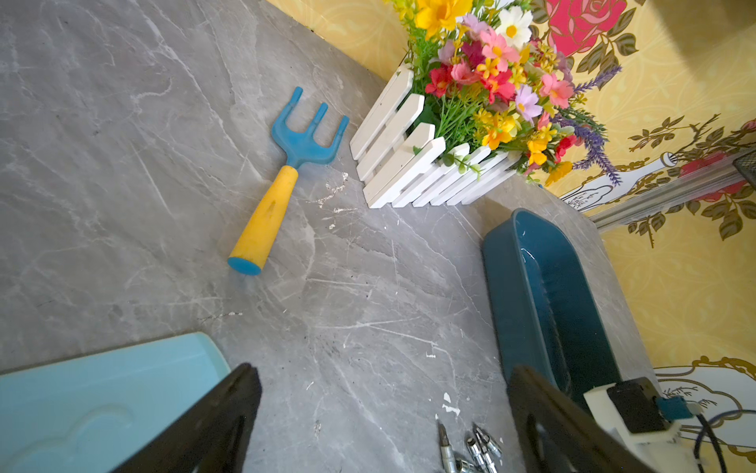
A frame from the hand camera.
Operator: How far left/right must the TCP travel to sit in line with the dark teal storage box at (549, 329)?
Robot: right by 10 in
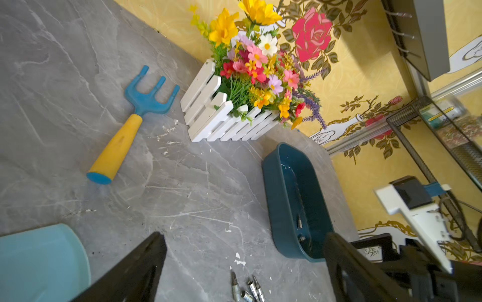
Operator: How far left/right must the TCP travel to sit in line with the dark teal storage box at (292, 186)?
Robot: right by 6 in
